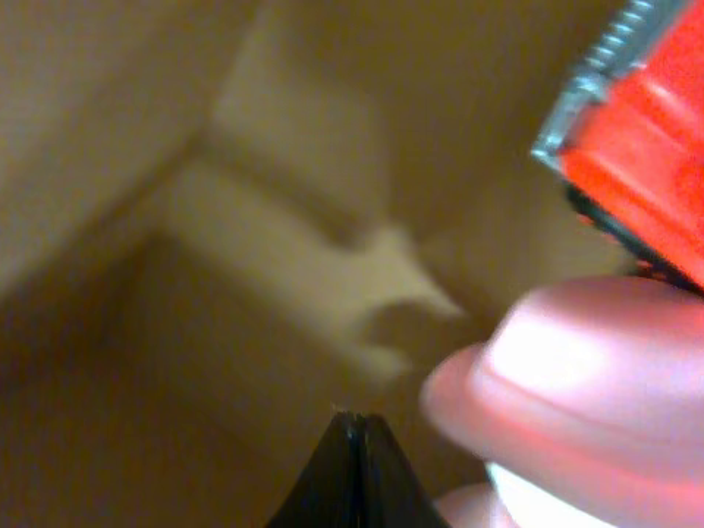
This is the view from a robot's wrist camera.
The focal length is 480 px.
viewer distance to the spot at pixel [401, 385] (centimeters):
13.8
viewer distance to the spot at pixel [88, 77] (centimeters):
8.9
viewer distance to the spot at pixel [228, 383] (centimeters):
15.6
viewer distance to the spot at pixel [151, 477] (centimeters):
14.5
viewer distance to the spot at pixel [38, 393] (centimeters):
13.7
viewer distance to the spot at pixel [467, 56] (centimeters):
11.1
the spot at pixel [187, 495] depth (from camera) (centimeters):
14.8
